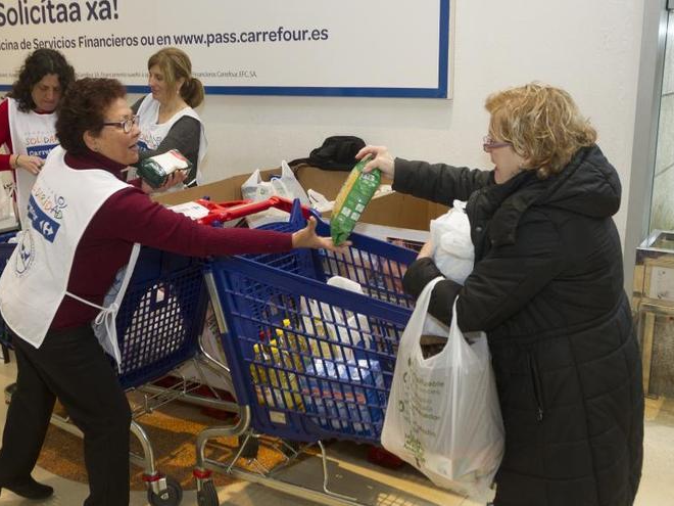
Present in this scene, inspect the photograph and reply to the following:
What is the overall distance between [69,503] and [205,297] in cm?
90

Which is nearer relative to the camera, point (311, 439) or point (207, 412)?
point (311, 439)

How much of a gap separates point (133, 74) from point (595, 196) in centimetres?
357

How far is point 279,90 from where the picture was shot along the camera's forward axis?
13.3ft

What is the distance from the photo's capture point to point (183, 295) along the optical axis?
255 centimetres

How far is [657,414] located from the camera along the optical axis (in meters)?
3.29

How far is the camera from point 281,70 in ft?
13.2

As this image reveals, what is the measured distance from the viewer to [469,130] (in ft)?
11.7

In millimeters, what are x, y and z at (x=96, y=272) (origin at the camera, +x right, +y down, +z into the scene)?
(-679, 55, 2162)

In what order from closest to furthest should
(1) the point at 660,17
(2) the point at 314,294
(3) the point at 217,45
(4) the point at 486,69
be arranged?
(2) the point at 314,294 < (1) the point at 660,17 < (4) the point at 486,69 < (3) the point at 217,45

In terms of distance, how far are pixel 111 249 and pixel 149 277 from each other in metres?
0.21

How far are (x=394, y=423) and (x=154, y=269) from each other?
89 cm

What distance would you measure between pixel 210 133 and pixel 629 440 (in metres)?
3.11

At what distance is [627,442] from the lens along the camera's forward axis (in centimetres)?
191

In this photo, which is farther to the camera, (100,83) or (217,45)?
(217,45)

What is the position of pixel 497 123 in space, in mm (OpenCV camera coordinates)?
(358, -290, 1756)

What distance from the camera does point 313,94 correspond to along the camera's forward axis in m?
3.95

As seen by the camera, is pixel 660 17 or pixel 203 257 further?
pixel 660 17

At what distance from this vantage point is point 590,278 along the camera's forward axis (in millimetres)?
1747

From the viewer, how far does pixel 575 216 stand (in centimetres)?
170

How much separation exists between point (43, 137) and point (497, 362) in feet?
7.96

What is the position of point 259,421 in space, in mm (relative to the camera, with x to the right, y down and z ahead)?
(-235, 513, 2356)

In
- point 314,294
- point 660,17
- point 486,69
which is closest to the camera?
point 314,294
